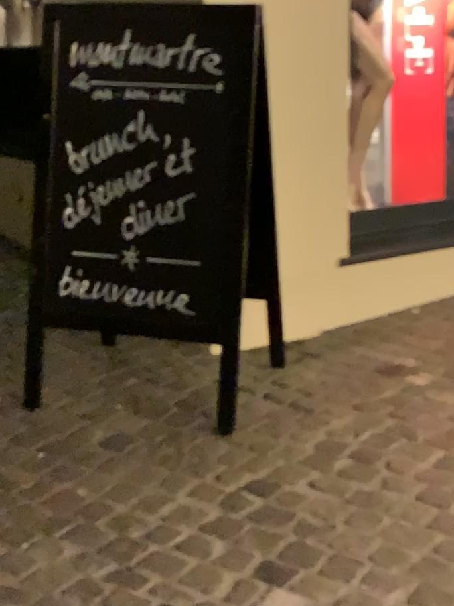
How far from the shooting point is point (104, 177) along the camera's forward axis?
3167mm

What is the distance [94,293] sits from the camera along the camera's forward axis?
3194 millimetres

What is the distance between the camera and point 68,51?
3152 mm

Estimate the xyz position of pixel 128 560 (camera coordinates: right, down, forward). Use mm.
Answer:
(-221, 578, 2450)

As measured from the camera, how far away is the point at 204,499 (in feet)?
8.94

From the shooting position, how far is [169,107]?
3.05 meters

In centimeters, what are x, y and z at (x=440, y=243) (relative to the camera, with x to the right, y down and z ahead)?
(91, -25, 444)

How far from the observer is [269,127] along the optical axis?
369cm

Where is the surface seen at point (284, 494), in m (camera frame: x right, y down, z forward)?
(0.15, 0.49, 2.74)

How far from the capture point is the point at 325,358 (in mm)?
3751

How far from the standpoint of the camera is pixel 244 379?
357 cm

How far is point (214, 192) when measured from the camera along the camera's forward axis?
3.03 m
